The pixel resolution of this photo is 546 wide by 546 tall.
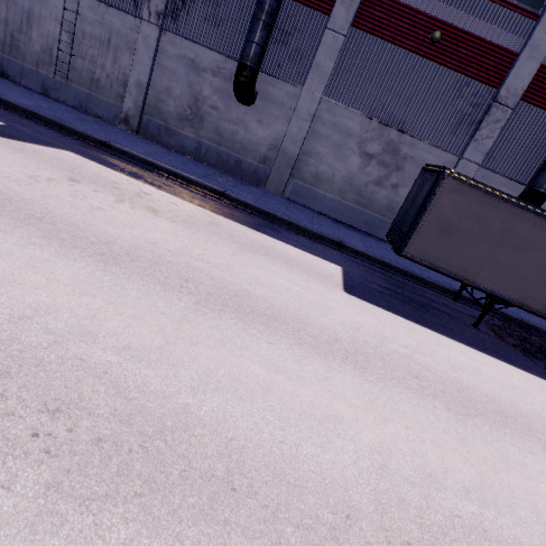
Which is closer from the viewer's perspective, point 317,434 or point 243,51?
point 317,434

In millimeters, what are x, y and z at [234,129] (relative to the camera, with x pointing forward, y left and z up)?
(17743, 1864, 7072)

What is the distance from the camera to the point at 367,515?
3925mm

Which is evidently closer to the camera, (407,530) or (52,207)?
(407,530)

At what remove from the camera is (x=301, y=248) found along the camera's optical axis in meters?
12.3

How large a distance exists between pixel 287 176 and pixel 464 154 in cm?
826

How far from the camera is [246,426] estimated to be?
14.4ft

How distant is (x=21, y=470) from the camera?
303 cm

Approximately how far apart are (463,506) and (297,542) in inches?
101

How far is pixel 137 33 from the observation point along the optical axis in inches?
664

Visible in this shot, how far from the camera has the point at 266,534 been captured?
10.9 ft

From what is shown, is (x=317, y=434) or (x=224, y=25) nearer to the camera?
(x=317, y=434)

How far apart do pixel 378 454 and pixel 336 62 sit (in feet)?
54.4

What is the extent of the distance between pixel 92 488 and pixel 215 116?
17.4 meters

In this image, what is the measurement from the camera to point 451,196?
10.5 metres

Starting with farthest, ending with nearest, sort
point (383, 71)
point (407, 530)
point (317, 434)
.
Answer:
point (383, 71), point (317, 434), point (407, 530)

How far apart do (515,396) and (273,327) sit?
6.00 meters

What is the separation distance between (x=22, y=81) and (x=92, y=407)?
21191 mm

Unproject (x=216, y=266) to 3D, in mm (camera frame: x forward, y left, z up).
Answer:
(8290, 1288, 154)

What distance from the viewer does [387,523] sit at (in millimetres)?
3934

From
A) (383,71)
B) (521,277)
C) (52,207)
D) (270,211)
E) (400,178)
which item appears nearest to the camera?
(52,207)

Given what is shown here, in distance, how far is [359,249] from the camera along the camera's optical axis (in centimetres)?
1421

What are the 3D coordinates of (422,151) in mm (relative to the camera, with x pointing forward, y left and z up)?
(17004, -7061, 5719)
